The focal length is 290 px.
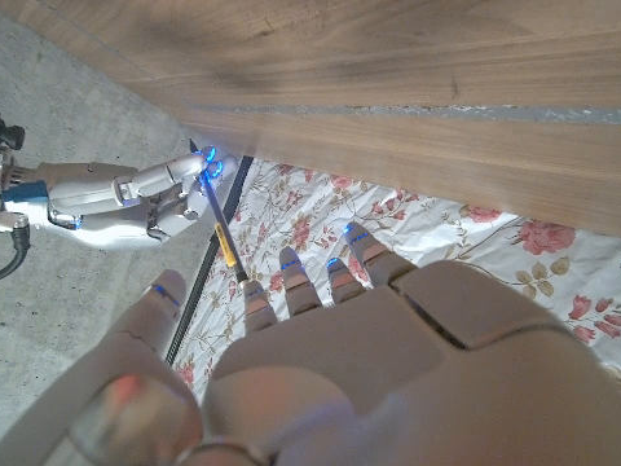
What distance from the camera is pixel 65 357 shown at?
30.15 inches

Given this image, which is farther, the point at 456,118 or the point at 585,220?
the point at 585,220

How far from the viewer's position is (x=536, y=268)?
423 millimetres

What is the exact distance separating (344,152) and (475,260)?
26.5cm

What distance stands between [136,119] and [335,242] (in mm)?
626

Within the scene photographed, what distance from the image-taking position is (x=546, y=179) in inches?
12.78

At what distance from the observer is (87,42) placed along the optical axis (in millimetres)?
498

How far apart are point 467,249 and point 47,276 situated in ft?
3.120

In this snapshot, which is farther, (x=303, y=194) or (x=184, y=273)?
(x=184, y=273)

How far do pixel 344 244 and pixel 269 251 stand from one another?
8.89 inches

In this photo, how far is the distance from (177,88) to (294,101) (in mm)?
284

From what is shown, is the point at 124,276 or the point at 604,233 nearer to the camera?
the point at 604,233

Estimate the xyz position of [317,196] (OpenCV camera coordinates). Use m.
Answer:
(0.015, -0.081, 0.702)

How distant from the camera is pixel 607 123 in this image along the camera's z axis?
219mm

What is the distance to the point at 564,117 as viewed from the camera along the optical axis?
23.0 centimetres

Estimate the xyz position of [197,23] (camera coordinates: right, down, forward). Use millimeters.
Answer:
(-120, -203, 306)

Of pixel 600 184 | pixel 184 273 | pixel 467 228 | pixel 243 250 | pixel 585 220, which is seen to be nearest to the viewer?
pixel 600 184

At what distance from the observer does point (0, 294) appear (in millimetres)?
650

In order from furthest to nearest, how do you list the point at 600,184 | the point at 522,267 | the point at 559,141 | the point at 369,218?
the point at 369,218
the point at 522,267
the point at 600,184
the point at 559,141

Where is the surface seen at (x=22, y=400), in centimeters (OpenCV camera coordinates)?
(-75.6, 40.4, 72.0)

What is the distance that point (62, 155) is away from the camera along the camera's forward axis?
68.9cm

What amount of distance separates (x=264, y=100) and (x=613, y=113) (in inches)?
14.36

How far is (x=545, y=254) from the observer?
0.423 metres
